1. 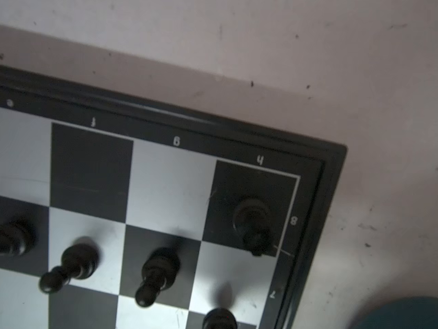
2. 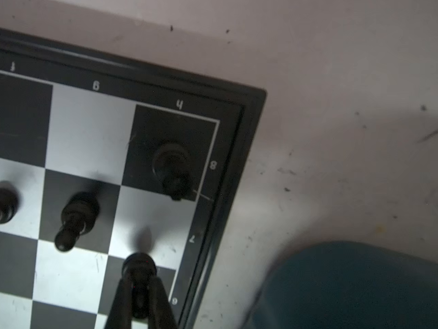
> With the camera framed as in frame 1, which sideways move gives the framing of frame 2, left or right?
right
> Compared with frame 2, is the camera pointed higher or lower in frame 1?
higher
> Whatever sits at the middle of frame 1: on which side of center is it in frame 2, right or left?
left
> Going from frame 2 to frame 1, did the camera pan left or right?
left
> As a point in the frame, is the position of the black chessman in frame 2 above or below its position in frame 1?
above
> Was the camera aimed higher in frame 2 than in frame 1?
no
